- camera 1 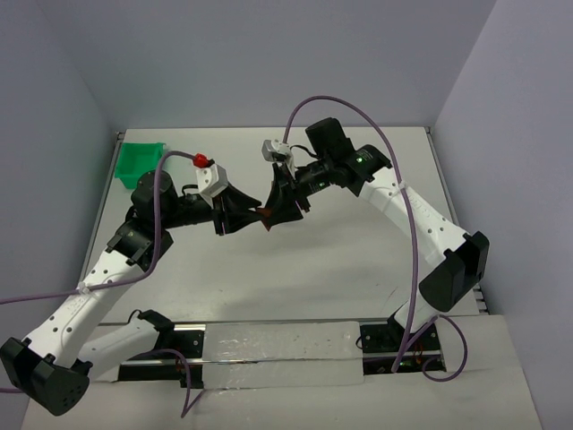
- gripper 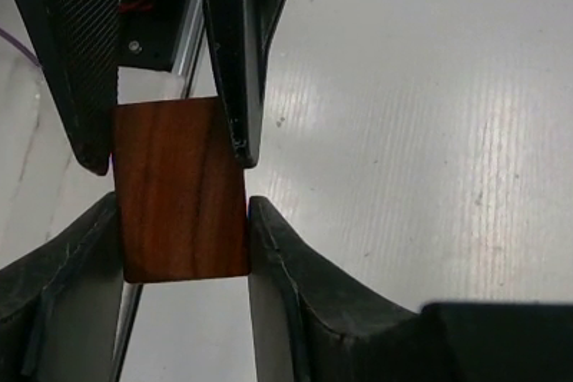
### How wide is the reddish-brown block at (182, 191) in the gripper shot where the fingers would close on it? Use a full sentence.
To grasp the reddish-brown block at (182, 191) in the gripper shot, the gripper must open about 2.9 cm.

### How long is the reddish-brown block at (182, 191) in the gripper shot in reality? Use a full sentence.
Taking its longest dimension, the reddish-brown block at (182, 191) in the gripper shot measures about 4.2 cm.

